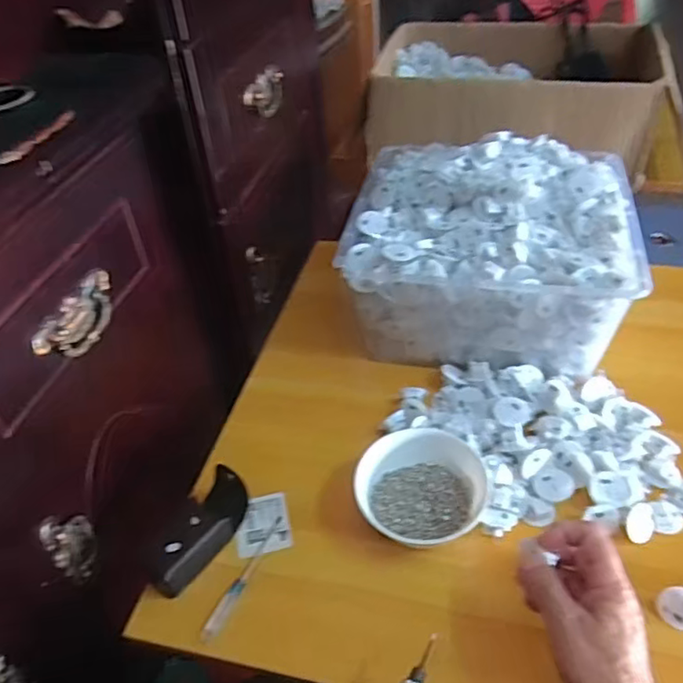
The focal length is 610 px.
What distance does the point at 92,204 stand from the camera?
51.7cm

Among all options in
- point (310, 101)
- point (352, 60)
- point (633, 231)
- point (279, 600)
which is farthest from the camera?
point (352, 60)

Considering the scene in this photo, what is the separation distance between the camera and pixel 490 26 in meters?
1.034

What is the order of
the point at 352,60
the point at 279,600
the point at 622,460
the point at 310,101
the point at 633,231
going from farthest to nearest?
the point at 352,60 → the point at 310,101 → the point at 633,231 → the point at 622,460 → the point at 279,600

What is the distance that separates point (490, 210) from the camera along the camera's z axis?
0.661 metres

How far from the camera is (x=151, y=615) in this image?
501mm

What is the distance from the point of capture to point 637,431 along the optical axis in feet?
1.926

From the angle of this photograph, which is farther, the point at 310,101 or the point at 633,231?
the point at 310,101

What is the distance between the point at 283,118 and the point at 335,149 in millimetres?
918

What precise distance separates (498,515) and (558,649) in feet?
0.470

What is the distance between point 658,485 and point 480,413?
6.75 inches

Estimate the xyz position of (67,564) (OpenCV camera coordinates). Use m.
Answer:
(-0.236, 0.193, 0.522)

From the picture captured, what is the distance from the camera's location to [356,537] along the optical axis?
55.0cm

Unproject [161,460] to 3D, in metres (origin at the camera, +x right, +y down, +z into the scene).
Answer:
(-0.207, 0.136, 0.694)

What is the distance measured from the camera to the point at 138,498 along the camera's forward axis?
2.203 ft

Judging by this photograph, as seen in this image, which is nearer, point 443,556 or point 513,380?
point 443,556

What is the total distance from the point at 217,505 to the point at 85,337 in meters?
0.189

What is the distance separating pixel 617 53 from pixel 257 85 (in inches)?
26.77

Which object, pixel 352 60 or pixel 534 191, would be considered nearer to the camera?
pixel 534 191

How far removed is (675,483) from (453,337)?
0.248 m

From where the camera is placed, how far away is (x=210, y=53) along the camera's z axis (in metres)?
0.549

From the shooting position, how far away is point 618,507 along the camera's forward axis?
0.528 meters

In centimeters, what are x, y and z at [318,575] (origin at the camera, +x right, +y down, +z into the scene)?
(-2.0, 20.3, 52.7)
